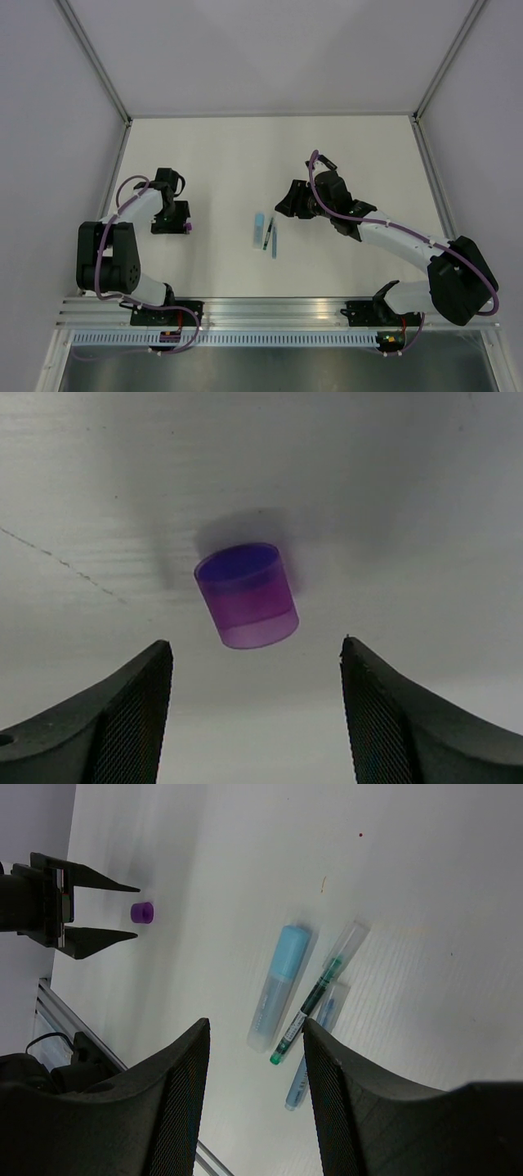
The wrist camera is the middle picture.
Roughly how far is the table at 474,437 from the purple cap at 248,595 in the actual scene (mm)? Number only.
77
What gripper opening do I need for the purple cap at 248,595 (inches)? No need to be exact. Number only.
1
